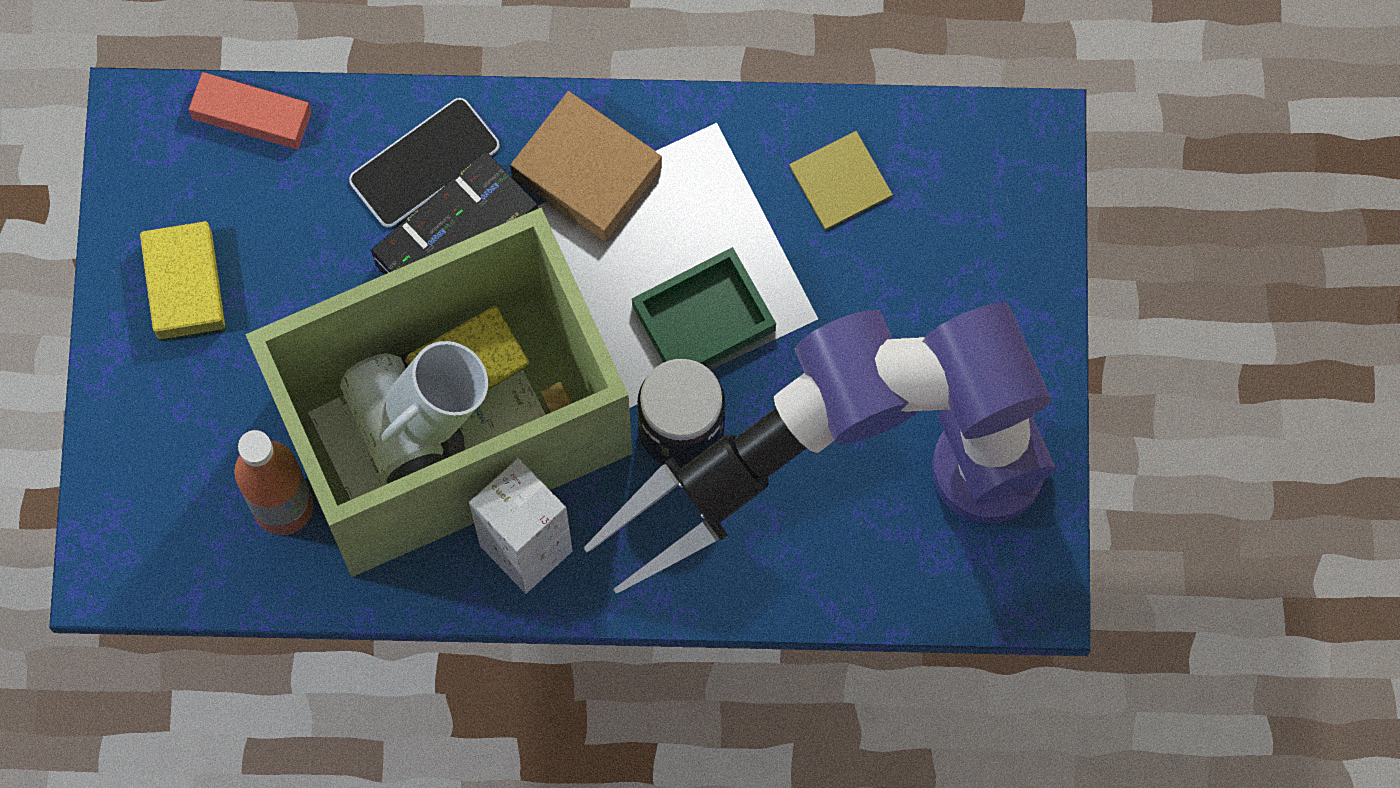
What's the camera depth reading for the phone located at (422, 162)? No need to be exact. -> 12 ft
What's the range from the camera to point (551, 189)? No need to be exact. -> 11 ft
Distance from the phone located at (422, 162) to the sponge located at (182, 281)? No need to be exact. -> 1 ft
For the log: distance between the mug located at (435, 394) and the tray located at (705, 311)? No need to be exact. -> 1 ft
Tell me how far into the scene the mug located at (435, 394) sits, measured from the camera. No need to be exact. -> 11 ft
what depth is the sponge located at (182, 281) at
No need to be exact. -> 11 ft
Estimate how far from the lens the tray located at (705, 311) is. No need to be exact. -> 11 ft
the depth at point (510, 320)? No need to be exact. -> 11 ft
